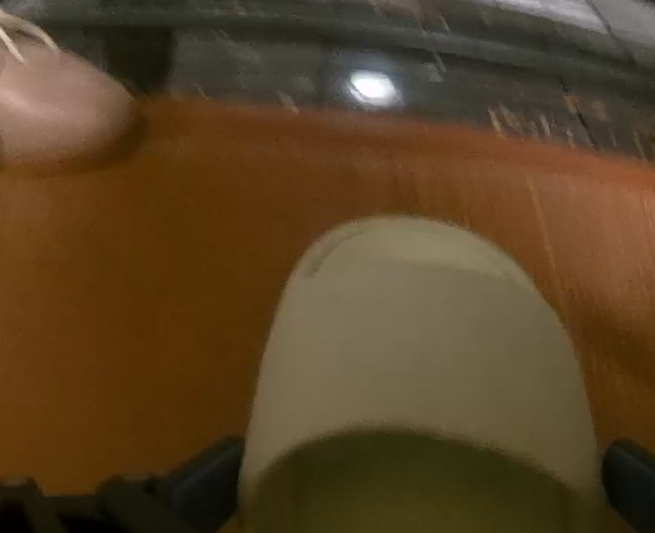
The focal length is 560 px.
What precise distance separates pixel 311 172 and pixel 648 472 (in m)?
0.223

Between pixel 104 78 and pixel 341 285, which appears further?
pixel 104 78

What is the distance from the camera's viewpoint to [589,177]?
306mm

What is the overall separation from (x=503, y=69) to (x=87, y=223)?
31.8 cm

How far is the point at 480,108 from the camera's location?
1.141 ft

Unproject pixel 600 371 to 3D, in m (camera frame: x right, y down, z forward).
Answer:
(0.114, 0.044, 0.209)

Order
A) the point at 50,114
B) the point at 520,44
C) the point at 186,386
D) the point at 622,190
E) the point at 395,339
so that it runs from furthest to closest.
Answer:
the point at 520,44 > the point at 622,190 > the point at 50,114 > the point at 186,386 > the point at 395,339

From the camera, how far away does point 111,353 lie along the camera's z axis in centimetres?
20.5

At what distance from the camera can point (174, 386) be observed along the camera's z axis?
0.197m

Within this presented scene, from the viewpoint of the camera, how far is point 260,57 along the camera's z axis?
374 millimetres

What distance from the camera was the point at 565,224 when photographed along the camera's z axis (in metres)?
0.272

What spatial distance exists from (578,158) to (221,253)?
0.226m

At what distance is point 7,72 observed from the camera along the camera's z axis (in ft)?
0.809

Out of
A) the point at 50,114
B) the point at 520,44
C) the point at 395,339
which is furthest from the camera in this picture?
the point at 520,44

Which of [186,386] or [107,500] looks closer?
[107,500]

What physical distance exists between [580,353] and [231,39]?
33.1cm

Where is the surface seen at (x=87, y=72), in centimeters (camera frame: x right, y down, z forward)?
(-14.1, -11.1, 28.2)

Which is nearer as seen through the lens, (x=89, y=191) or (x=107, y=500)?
(x=107, y=500)

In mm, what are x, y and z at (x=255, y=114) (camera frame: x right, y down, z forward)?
(-45, -91, 323)

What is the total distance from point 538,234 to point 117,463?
0.219 meters

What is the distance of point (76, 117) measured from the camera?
0.267 metres

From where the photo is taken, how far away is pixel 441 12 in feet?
1.545

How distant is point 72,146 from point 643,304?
0.991ft
